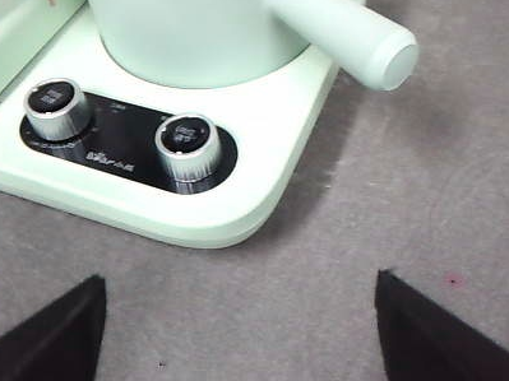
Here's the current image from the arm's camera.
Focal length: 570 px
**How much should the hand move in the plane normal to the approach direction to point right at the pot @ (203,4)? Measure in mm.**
Move 18mm left and 37mm up.

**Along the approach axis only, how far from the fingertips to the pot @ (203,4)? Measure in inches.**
8.1in ahead.

